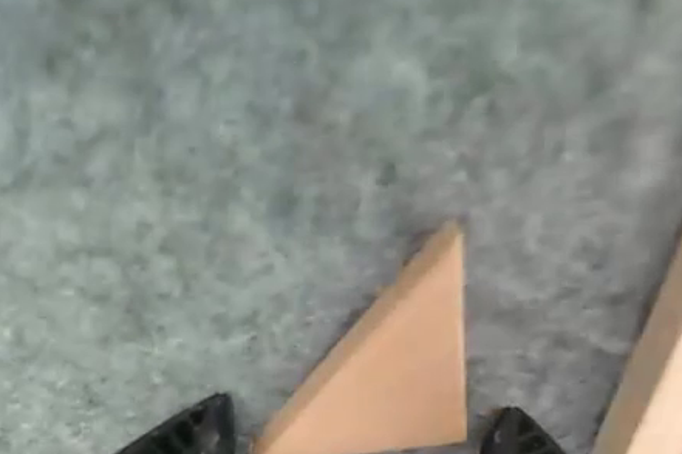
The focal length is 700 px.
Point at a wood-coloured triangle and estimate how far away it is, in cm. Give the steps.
Position in the image: (393, 374)
Opposite edges: (344, 336), (463, 439)
Span in pixels = sqrt((463 - 344)^2 + (439 - 336)^2) = 157 px
Real span: about 2.5 cm
Depth = focal length * real span / span in pixels = 700 * 2.5 / 157 = 11.1 cm
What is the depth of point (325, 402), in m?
0.108
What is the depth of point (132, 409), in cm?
11.6
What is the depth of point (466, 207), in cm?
10.4
